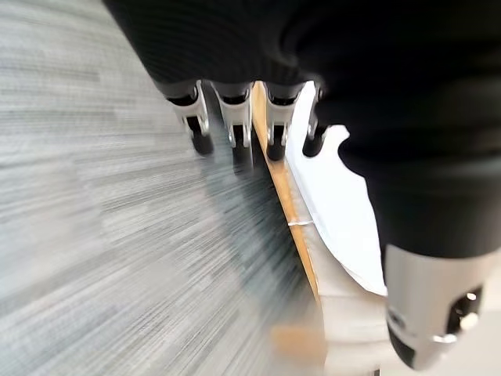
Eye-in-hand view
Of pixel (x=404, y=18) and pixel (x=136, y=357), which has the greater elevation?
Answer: pixel (x=404, y=18)
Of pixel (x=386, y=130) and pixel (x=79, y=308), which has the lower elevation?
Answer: pixel (x=79, y=308)
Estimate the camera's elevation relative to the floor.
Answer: 0.58 metres
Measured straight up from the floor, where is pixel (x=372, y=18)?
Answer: 0.58 metres
